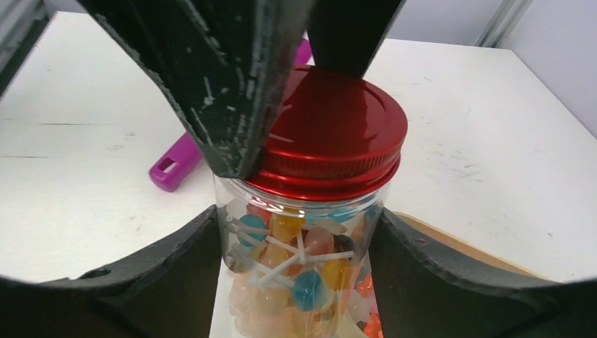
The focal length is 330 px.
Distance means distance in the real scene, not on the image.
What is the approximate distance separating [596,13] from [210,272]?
59.6cm

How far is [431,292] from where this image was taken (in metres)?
0.077

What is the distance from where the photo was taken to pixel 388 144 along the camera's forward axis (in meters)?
0.092

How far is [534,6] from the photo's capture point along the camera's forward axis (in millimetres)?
528

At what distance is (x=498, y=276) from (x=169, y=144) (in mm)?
298

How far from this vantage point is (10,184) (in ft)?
0.851

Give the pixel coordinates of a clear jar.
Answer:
[300, 238]

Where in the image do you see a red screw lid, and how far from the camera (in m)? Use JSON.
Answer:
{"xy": [330, 132], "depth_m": 0.093}

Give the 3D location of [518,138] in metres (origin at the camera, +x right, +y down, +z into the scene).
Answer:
(0.278, -0.038, 0.407)

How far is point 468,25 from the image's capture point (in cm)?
58.6

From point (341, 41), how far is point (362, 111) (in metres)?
0.031

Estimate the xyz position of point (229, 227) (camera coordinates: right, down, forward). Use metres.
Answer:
(-0.024, 0.020, 0.112)

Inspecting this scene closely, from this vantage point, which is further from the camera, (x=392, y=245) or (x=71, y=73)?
(x=71, y=73)

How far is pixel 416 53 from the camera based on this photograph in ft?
1.649

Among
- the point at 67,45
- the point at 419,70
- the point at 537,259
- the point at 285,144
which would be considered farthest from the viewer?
the point at 419,70

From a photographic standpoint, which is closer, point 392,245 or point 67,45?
point 392,245

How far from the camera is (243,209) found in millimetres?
100

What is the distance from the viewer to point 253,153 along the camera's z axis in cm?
7.9

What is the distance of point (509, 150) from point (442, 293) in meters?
0.391
